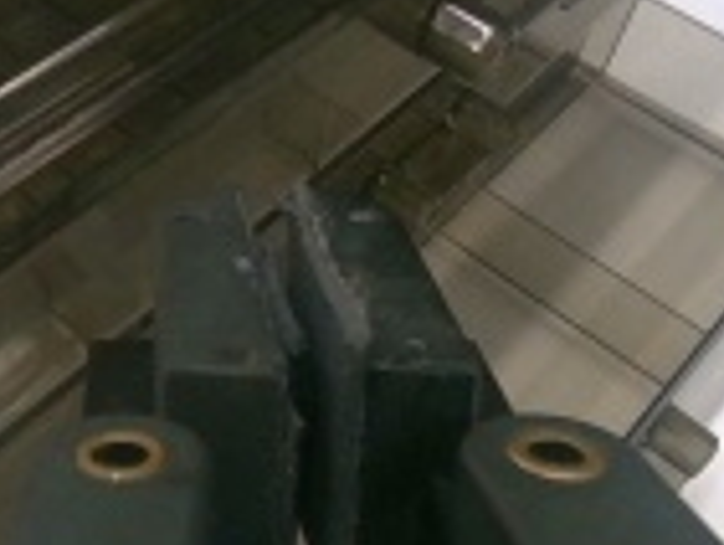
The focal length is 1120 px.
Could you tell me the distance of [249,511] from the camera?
0.081 m

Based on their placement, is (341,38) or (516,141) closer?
(341,38)

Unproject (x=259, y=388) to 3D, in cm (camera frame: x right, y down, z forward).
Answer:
(-0.7, 0.8, 7.9)

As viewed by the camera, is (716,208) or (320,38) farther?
(716,208)

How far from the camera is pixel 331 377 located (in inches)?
3.36

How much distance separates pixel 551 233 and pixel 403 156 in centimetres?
7.7

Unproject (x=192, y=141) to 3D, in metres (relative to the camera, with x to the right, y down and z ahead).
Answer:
(-0.018, -0.014, 0.116)

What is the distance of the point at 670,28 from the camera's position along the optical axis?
0.273 metres

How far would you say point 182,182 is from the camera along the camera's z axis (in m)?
0.108

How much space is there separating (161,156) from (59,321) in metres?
0.020

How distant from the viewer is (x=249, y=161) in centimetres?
12.5

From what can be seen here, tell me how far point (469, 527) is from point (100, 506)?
0.079 ft

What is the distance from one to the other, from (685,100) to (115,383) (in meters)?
0.217

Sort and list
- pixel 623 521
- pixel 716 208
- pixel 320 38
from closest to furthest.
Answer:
1. pixel 623 521
2. pixel 320 38
3. pixel 716 208

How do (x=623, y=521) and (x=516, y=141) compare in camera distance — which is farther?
(x=516, y=141)

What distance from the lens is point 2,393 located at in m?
0.114

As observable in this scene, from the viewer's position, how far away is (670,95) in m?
0.281

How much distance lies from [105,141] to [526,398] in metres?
0.136

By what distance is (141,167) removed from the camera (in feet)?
0.369

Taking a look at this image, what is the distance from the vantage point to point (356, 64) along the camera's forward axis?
14.6cm

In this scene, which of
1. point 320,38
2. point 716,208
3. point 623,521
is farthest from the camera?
point 716,208

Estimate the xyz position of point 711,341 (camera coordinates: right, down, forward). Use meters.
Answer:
(0.058, 0.012, 0.204)

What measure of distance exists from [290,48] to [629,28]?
0.550ft
